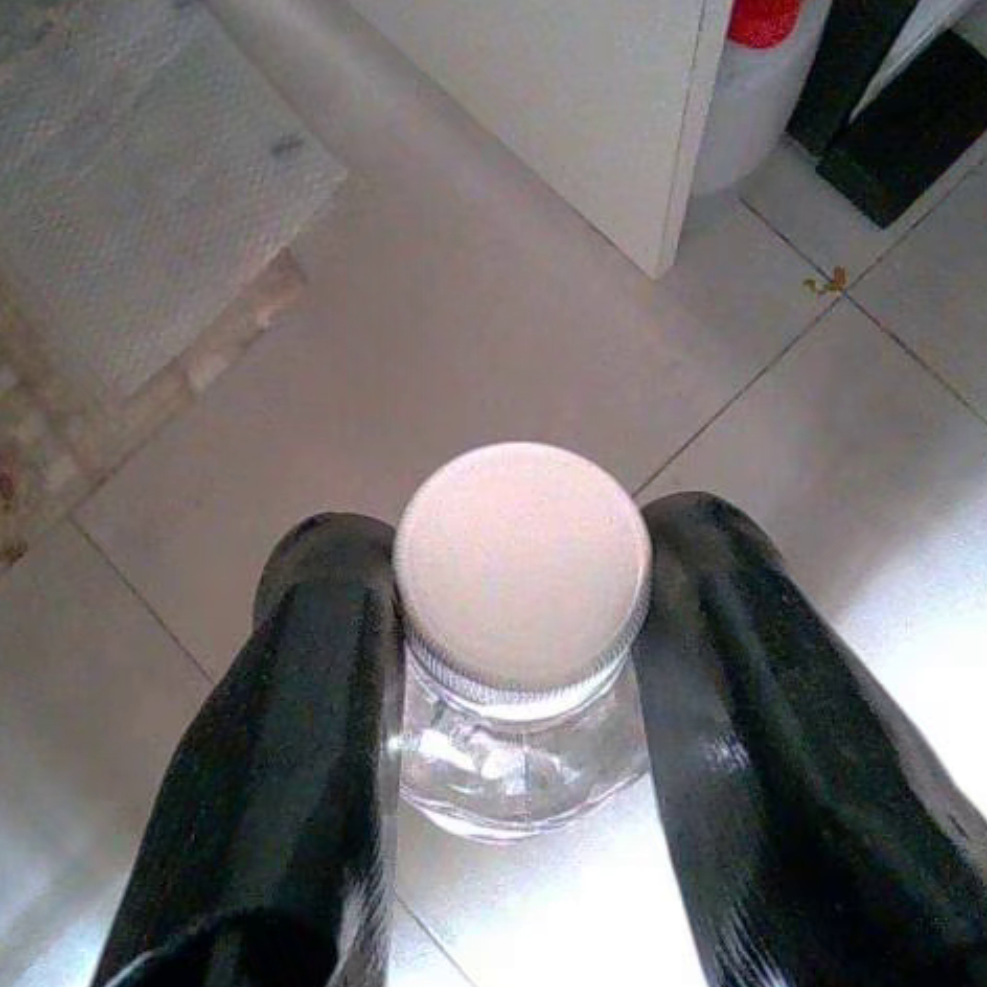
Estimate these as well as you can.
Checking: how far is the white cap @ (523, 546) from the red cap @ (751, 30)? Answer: Roughly 0.438 m in a straight line.
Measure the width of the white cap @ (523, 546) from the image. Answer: About 0.025 m across.
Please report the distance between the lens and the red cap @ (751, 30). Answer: Roughly 0.424 m from the viewpoint.
